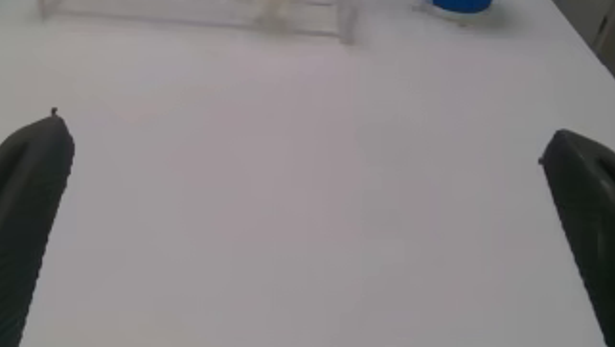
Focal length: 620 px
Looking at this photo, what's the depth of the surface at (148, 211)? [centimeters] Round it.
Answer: roughly 31 centimeters
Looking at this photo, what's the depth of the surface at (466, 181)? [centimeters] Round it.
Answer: roughly 37 centimeters
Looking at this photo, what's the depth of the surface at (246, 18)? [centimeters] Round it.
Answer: roughly 48 centimeters
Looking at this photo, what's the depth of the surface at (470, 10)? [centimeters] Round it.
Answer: roughly 53 centimeters
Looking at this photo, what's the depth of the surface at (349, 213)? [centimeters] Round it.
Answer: roughly 34 centimeters
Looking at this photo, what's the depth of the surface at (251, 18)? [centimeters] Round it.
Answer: roughly 48 centimeters
